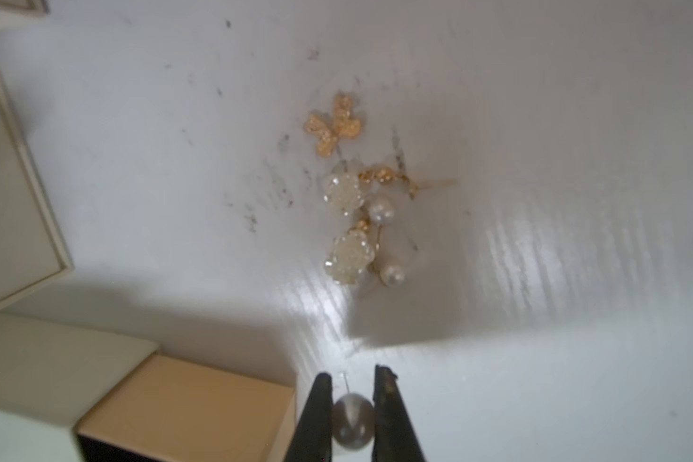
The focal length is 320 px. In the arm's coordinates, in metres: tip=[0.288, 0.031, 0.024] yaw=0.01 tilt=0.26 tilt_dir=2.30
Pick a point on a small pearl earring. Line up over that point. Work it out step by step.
Small pearl earring: at (353, 418)
Where the gripper would land: (344, 394)
Error right in the picture ≈ 0.004 m
Error up in the picture ≈ 0.002 m
Picture right, in the arm's axes = (cos(yaw), sin(yaw)) = (cos(0.01), sin(0.01)) = (1.000, 0.010)
Picture up, in the arm's axes = (-sin(yaw), cos(yaw)) = (-0.010, 1.000)
Move = error right × picture right + error up × picture up = 0.004 × (1.000, 0.010) + 0.002 × (-0.010, 1.000) = (0.004, 0.002) m
Target = tip + move = (0.288, 0.031) + (0.004, 0.002) = (0.292, 0.033) m
Length of the move = √(0.004² + 0.002²) = 0.004 m
Lined up before moving (within 0.02 m)? 0.004 < 0.02, so yes
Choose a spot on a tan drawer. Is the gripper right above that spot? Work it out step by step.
Tan drawer: at (186, 404)
Where the gripper would land: (344, 394)
Error right in the picture ≈ -0.053 m
Error up in the picture ≈ -0.010 m
Picture right, in the arm's axes = (cos(yaw), sin(yaw)) = (cos(0.01), sin(0.01)) = (1.000, 0.010)
Picture up, in the arm's axes = (-sin(yaw), cos(yaw)) = (-0.010, 1.000)
Move = error right × picture right + error up × picture up = -0.053 × (1.000, 0.010) + (-0.010) × (-0.010, 1.000) = (-0.053, -0.011) m
Target = tip + move = (0.288, 0.031) + (-0.053, -0.011) = (0.235, 0.020) m
Length of the move = √((-0.053)² + (-0.011)²) = 0.054 m
Lined up (within 0.02 m)? 0.054 ≥ 0.02, so no
